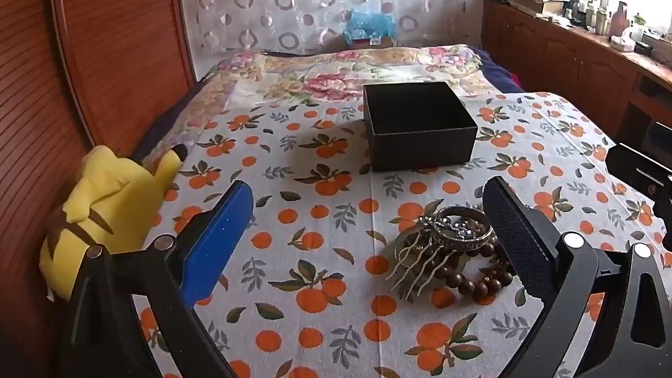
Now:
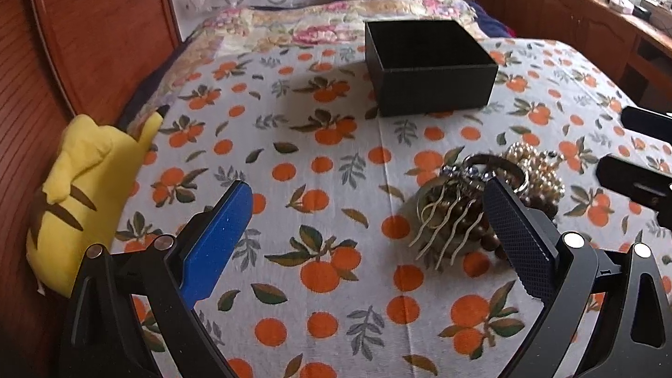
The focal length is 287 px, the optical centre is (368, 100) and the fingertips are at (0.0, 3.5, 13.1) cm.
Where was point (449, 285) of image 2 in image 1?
[417, 313]
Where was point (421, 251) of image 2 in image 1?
[395, 284]
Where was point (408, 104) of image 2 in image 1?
[397, 162]
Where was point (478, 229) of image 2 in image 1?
[443, 269]
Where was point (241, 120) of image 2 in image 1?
[253, 170]
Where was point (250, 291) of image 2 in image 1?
[254, 308]
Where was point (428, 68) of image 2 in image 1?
[413, 131]
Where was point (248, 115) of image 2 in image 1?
[259, 166]
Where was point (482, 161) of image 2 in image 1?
[456, 212]
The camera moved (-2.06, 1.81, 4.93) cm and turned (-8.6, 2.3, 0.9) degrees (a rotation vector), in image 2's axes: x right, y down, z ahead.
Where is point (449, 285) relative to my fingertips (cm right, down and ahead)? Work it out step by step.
In image 1: (417, 313)
Lens distortion: large, but it has little effect on this depth
With the camera's turn undone = (417, 313) rotated by (8.6, -2.3, -0.9) degrees = (404, 251)
Parallax in x = 404 - 449 = -45 px
Pixels from centre = 404 - 368 = 36 px
Depth = (focal length * move right - pixels from centre * move ahead) / parallax = (287 * (-2.06) - 36 * 4.93) / (-45) = (-591.22 - 177.48) / (-45) = -768.7 / (-45) = 17.1 cm
Right of the camera ≈ 5.9 cm
Down from the camera ≈ 13.4 cm
From the fingertips = (right, down, depth) - fingertips = (5.9, 13.4, 17.1) - (0.0, 3.5, 13.1) = (5.9, 9.9, 4.0) cm
Would closing now pinch that exact spot? no
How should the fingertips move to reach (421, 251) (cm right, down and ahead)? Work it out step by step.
In image 1: (395, 284)
Lens distortion: large, but it has little effect on this depth
With the camera's turn undone = (395, 284) rotated by (8.6, -2.3, -0.9) degrees = (384, 227)
Parallax in x = 384 - 421 = -37 px
Pixels from centre = 384 - 368 = 16 px
Depth = (focal length * move right - pixels from centre * move ahead) / parallax = (287 * (-2.06) - 16 * 4.93) / (-37) = (-591.22 - 78.88) / (-37) = -670.1 / (-37) = 18.1 cm
Right of the camera ≈ 3.8 cm
Down from the camera ≈ 10.7 cm
From the fingertips = (right, down, depth) - fingertips = (3.8, 10.7, 18.1) - (0.0, 3.5, 13.1) = (3.8, 7.2, 5.0) cm
Would closing now pinch that exact spot? no
